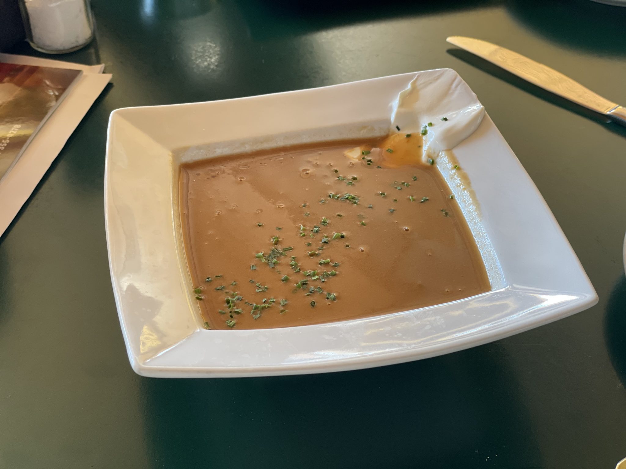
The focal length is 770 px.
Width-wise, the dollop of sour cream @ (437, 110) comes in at 0.048 meters.
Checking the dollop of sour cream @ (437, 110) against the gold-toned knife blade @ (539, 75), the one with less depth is the dollop of sour cream.
